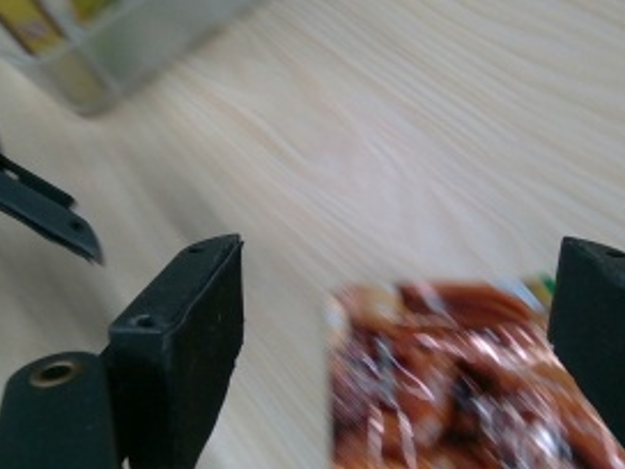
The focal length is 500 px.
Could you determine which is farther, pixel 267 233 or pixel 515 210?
pixel 267 233

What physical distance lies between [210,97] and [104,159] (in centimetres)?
7.1

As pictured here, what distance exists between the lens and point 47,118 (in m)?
0.328

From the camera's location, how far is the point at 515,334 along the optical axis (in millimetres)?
181

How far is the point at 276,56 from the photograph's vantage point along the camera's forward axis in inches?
11.99

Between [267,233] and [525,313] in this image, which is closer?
[525,313]

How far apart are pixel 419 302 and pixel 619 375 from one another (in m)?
0.126

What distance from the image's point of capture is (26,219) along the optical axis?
157 mm

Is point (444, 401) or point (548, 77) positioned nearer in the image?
point (444, 401)

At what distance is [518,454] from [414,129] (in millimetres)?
157

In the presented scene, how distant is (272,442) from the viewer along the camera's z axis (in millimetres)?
196

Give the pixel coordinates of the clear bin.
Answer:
(127, 33)

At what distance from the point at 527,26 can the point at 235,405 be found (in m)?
0.246

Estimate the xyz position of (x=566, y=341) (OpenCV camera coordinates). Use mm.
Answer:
(48, 20, 91)

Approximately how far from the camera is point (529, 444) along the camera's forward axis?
0.161 m

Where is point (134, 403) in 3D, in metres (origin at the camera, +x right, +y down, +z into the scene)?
(-0.024, 0.023, 0.069)

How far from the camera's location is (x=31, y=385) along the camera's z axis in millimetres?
65

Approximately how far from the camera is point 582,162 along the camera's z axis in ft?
0.719

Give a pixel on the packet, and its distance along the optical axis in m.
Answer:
[460, 412], 0.171 m
